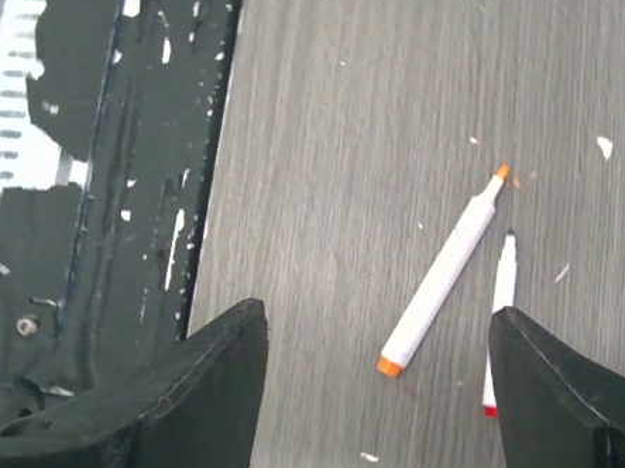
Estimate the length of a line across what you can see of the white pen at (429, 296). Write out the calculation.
Actual size ≈ 11.4 cm
Edge pixels: (384, 374), (507, 165)
Apparent size = √((507 - 384)² + (374 - 165)²) = 243 px
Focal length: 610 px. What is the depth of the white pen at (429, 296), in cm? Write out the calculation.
Depth = focal length × actual size / apparent size = 610 × 11.4 / 243 = 28.6 cm
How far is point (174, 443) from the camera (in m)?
0.086
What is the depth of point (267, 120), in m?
0.310
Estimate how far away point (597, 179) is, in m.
0.292
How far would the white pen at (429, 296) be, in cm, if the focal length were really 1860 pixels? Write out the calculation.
Depth = focal length × actual size / apparent size = 1860 × 11.4 / 243 = 87.3 cm
